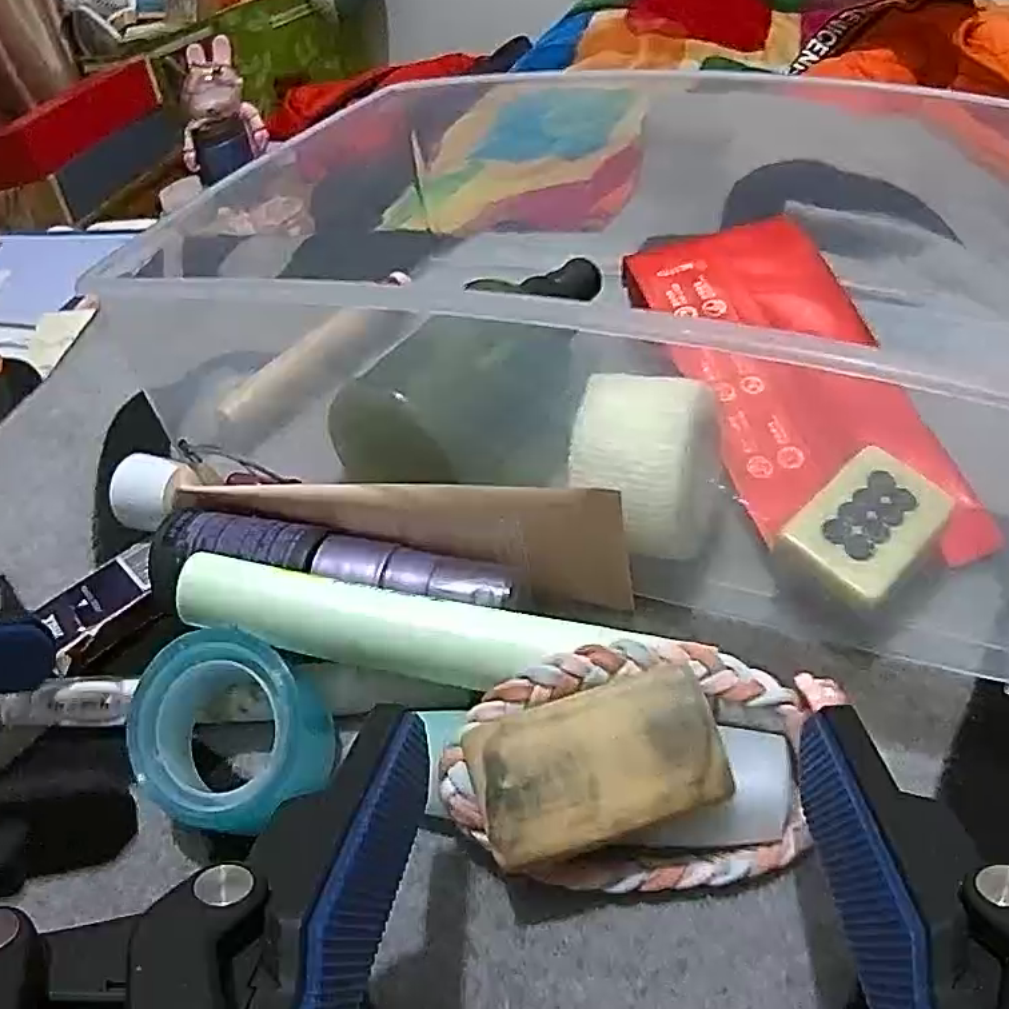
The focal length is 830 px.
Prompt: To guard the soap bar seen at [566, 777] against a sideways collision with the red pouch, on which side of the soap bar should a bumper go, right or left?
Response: Right.

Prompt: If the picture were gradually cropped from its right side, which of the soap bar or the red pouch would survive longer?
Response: The soap bar.

